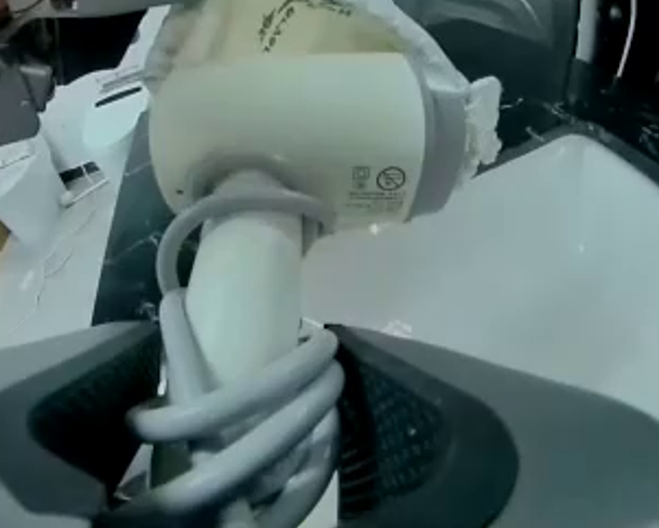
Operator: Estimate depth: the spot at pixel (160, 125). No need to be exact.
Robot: About 0.09 meters from the camera.
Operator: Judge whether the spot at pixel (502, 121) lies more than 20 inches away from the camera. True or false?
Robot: False.
